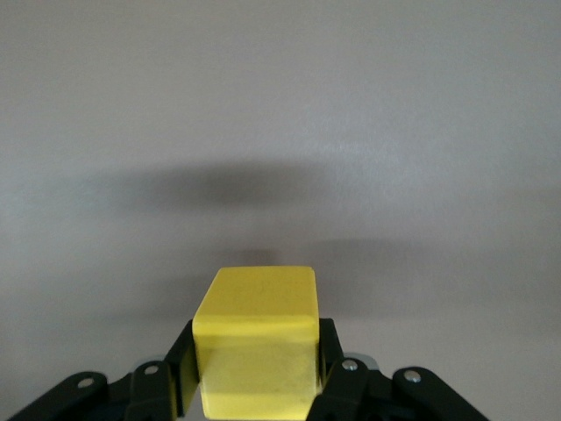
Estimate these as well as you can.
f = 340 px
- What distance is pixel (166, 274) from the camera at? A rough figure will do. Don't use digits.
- two hundred forty-one millimetres
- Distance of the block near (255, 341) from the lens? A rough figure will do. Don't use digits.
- one hundred twenty-nine millimetres
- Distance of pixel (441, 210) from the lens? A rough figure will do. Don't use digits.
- two hundred twenty-eight millimetres
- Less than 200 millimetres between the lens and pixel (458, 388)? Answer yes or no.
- no
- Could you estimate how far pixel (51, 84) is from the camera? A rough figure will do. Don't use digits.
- two hundred thirty millimetres
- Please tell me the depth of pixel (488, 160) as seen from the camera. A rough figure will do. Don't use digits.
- two hundred twenty-three millimetres
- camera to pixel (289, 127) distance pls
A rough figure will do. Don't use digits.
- two hundred twenty-six millimetres
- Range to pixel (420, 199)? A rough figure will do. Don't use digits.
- two hundred twenty-eight millimetres
